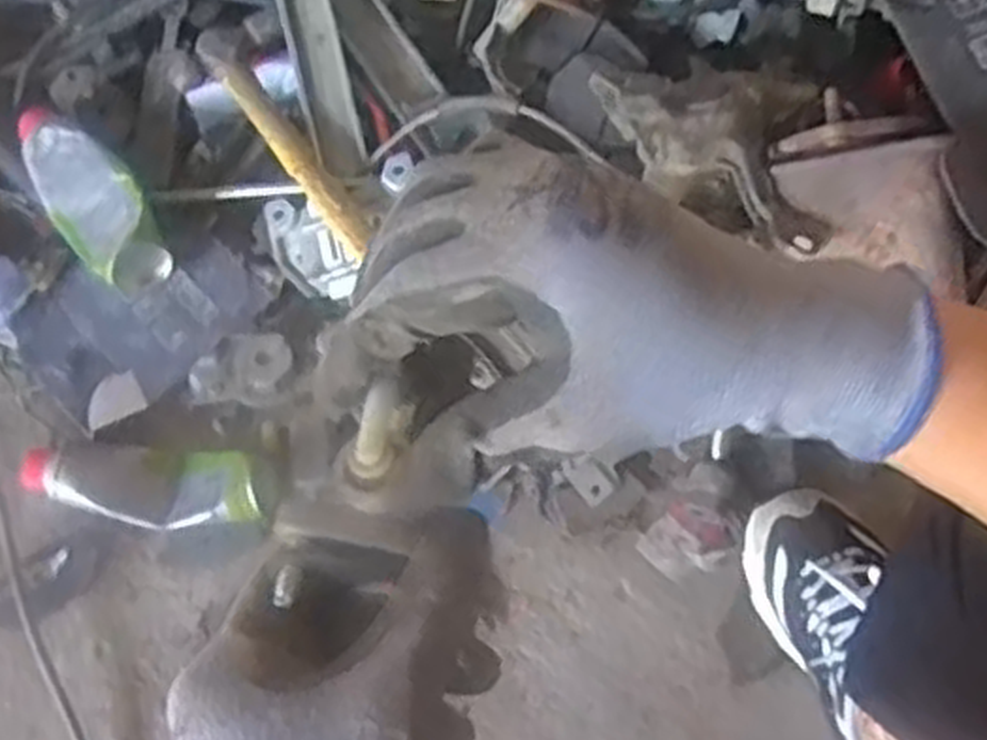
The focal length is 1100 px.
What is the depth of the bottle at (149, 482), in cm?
91.3
